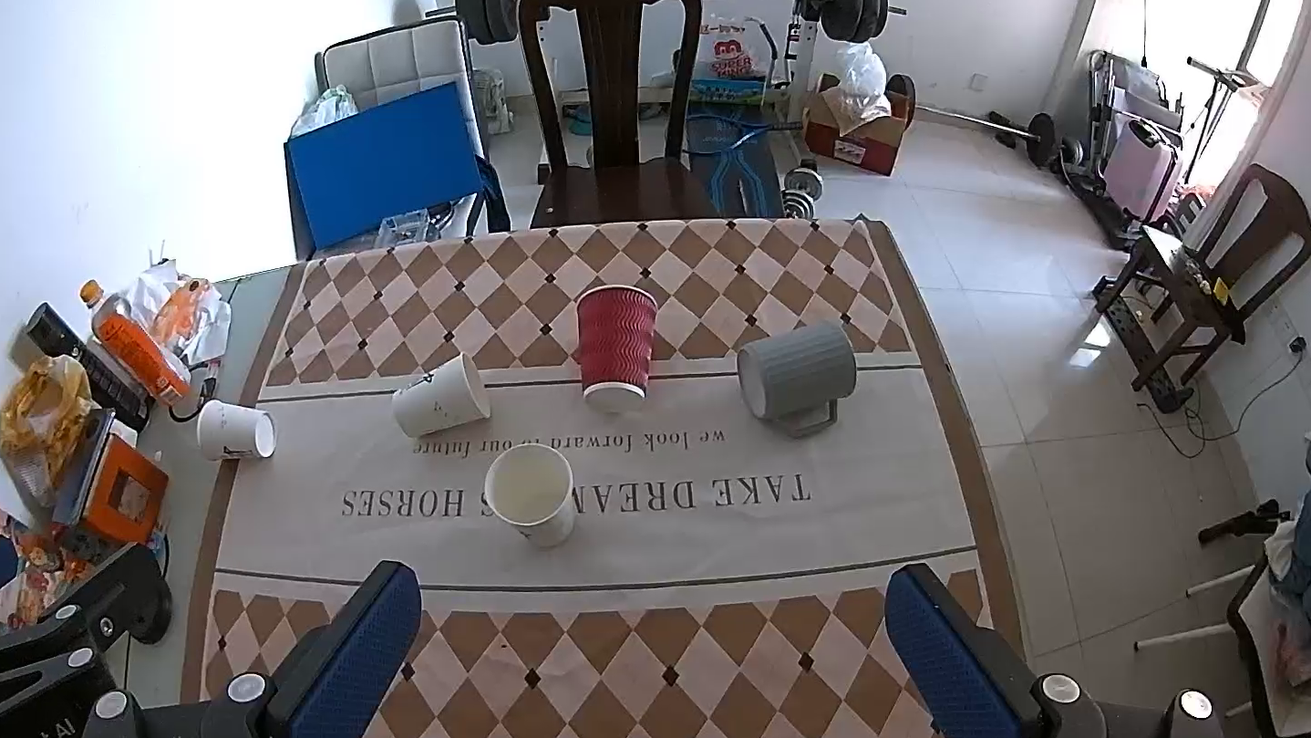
Query: If the photo were read like a map with north at the top, which of the white paper cup near column 531, row 480 or the red cup near column 617, row 316 would be further south?
a: the white paper cup
b: the red cup
Result: a
Query: To bring the white paper cup near column 531, row 480 toward the grey mug, should the gripper drag it rightward in the image?
a: no
b: yes
Result: b
Query: A tight bounding box around the grey mug must grow to also include the white paper cup near column 531, row 480. Which side edge has to be pushed outward, the left or right one?
a: left
b: right
Result: a
